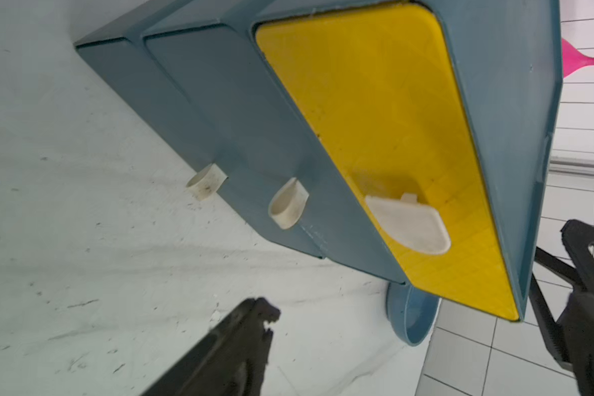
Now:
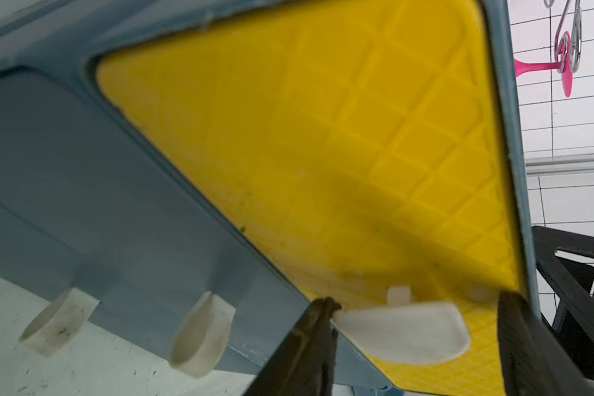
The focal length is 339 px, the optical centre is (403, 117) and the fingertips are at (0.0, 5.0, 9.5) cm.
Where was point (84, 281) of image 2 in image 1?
[221, 160]
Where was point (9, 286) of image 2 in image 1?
[177, 157]
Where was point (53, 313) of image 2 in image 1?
[203, 176]
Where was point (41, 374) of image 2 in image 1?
[194, 208]
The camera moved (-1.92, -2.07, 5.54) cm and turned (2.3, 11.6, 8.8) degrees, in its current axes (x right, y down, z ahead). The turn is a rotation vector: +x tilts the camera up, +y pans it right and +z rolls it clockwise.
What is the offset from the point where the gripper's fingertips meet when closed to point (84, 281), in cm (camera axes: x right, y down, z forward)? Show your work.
Same point in image 1: (221, 160)
Lens distortion: small, but non-square pixels can throw off triangulation
Estimated depth ≈ 13.5 cm
Right of the camera ≈ -12.8 cm
Down from the camera ≈ 6.1 cm
From the fingertips = (right, down, depth) − fingertips = (-12.8, 6.1, 13.5) − (0.0, 5.0, 9.5) = (-12.8, 1.1, 4.0) cm
Between the fingers? no
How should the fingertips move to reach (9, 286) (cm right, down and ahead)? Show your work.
Same point in image 1: (177, 157)
Lens distortion: small, but non-square pixels can throw off triangulation
Estimated depth ≈ 15.2 cm
Right of the camera ≈ -17.8 cm
Down from the camera ≈ 7.1 cm
From the fingertips = (right, down, depth) − fingertips = (-17.8, 7.1, 15.2) − (0.0, 5.0, 9.5) = (-17.8, 2.1, 5.7) cm
Between the fingers? no
